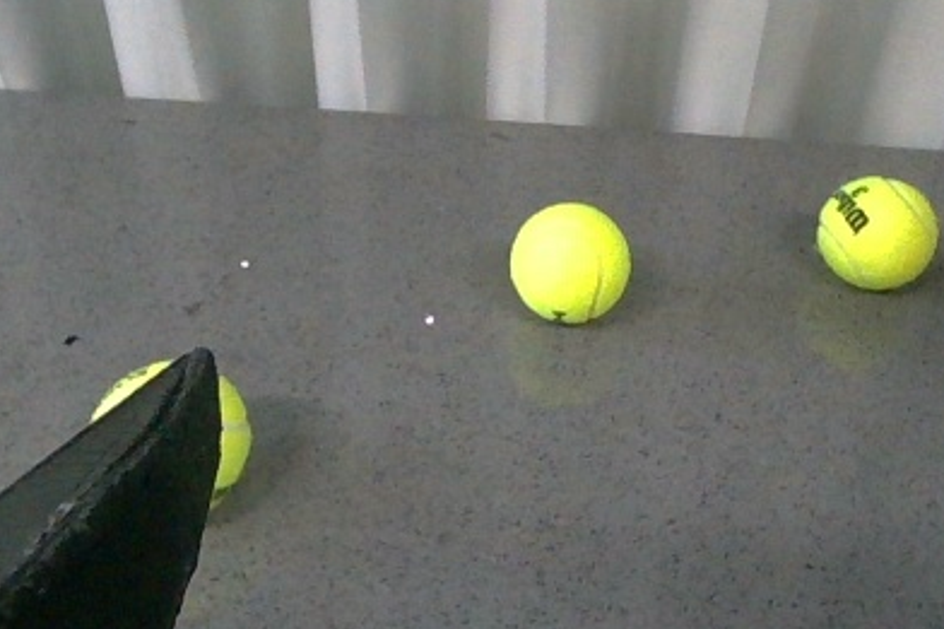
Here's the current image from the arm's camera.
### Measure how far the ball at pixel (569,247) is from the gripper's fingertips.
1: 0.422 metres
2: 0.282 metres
1

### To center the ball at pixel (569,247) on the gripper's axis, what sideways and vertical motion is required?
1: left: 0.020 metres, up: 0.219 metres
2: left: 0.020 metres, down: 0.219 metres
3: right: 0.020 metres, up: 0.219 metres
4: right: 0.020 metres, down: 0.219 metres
4

